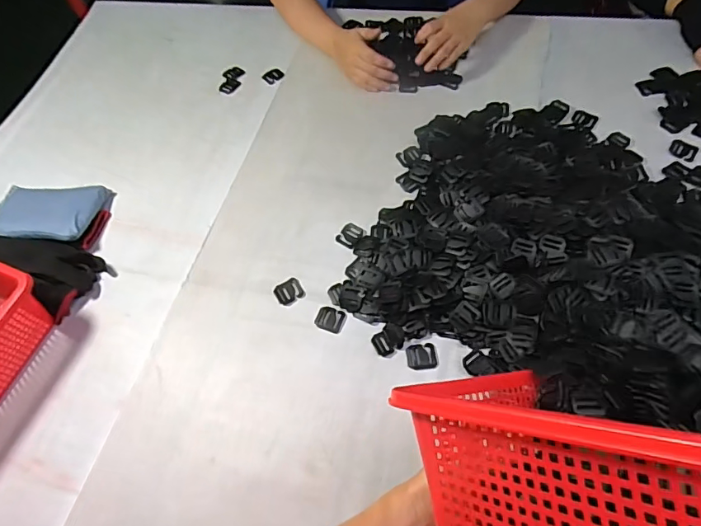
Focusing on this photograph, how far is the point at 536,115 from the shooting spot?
0.722 m

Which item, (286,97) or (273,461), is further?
(286,97)

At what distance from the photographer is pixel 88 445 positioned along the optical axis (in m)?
0.550

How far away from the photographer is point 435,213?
2.087ft

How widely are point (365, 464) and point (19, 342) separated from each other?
0.457 metres

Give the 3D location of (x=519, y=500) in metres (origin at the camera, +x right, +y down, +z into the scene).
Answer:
(0.098, 0.138, 0.269)

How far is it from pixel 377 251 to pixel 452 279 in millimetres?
107

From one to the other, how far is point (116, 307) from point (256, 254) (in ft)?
0.677

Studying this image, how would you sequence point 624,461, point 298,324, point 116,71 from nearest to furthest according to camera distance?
point 624,461 < point 298,324 < point 116,71

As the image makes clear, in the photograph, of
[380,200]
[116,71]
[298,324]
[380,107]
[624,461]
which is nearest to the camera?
[624,461]

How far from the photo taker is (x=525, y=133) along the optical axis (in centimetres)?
69.5

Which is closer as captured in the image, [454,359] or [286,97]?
[454,359]

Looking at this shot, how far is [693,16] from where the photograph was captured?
770mm

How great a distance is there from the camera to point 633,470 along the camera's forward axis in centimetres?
21.5

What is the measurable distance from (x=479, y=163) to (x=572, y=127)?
0.566 feet

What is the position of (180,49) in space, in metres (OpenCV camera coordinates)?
(-0.329, -0.412, 0.900)

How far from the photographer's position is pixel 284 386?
1.856 feet

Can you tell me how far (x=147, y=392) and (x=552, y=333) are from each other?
1.612 feet

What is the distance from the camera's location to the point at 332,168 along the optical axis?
0.735m

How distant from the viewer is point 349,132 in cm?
76.4

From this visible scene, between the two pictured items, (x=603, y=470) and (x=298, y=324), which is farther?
(x=298, y=324)

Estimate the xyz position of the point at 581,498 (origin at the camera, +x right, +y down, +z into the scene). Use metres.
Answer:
(0.118, 0.120, 0.237)

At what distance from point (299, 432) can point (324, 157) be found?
1.387 ft
